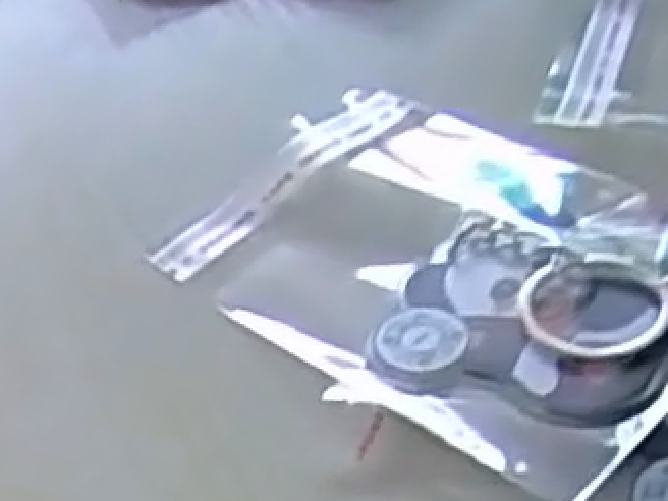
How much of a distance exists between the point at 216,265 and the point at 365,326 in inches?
1.39

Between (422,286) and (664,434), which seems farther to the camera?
(422,286)

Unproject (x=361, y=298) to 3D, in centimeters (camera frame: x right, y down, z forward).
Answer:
(0.5, 0.9, 26.2)

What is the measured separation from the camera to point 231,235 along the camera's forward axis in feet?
0.92

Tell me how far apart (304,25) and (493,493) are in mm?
149

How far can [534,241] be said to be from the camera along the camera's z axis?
10.49 inches

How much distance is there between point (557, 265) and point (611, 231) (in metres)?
0.02

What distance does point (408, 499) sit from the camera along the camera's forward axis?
23.5cm

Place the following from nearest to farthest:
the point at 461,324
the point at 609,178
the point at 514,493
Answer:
the point at 514,493 → the point at 461,324 → the point at 609,178

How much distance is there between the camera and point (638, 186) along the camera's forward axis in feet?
0.93

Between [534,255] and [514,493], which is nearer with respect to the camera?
[514,493]

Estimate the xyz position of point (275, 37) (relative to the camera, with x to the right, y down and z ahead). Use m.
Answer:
(-0.014, -0.051, 0.341)

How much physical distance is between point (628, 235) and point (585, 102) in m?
0.04

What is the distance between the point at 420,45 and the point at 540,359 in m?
0.11

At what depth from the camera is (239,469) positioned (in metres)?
0.25

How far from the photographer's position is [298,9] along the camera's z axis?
34.5 cm

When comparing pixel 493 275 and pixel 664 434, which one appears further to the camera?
pixel 493 275

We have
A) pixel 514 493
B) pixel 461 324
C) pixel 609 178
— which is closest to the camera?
pixel 514 493

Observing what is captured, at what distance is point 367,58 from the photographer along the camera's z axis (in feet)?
1.10

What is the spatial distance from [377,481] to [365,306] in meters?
0.04

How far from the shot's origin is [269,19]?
34.3 centimetres

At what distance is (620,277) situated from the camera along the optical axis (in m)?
0.26

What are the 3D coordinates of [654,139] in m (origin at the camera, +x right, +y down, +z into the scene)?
(0.064, -0.022, 0.290)
